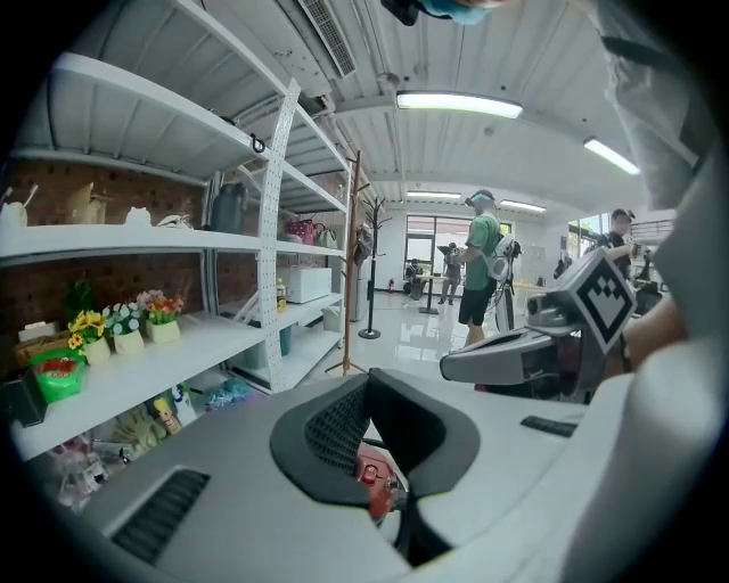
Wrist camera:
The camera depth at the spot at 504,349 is 12 cm.
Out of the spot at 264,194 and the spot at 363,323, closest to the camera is the spot at 264,194.
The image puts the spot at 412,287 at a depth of 453 cm.
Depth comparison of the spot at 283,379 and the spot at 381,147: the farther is the spot at 381,147.
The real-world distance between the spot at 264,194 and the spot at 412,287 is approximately 426 cm.
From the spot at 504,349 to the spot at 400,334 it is 228 cm.
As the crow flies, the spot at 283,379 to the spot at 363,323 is 176 cm.
